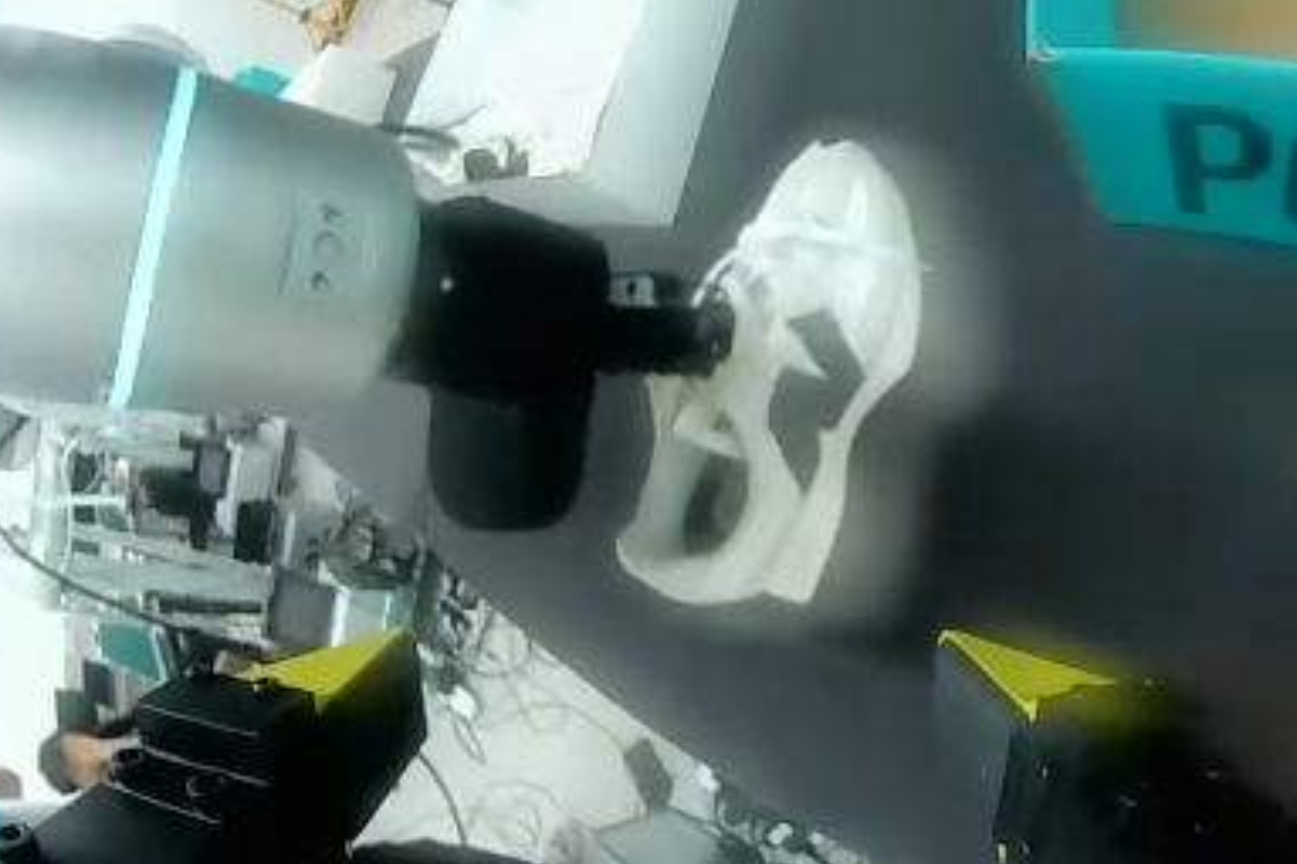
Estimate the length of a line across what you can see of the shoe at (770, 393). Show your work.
Real span ≈ 27.8 cm
Opposite edges: (683, 602), (870, 155)
Span in the image = √((870 - 683)² + (602 - 155)²) = 485 px
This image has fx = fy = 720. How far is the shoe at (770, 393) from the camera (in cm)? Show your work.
Depth = focal length × real span / span in the image = 720 × 27.8 / 485 = 41.3 cm
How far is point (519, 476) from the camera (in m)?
0.25
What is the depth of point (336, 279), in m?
0.17
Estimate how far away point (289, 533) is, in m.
2.17
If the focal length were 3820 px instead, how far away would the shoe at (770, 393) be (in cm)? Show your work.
Depth = focal length × real span / span in the image = 3820 × 27.8 / 485 = 219.0 cm
